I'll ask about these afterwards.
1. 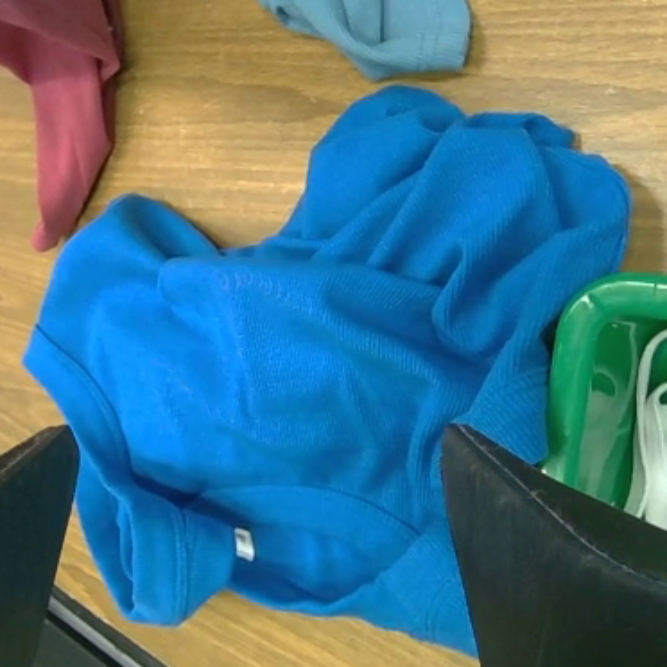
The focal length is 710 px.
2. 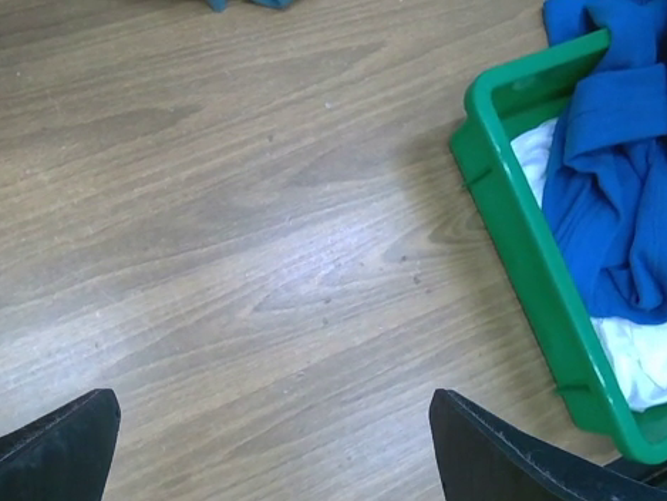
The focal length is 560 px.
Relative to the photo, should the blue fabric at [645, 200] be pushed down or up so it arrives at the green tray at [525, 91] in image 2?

Up.

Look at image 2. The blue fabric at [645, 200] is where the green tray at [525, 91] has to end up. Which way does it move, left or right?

Right.

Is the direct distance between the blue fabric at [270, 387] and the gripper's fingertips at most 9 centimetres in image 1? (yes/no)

No.

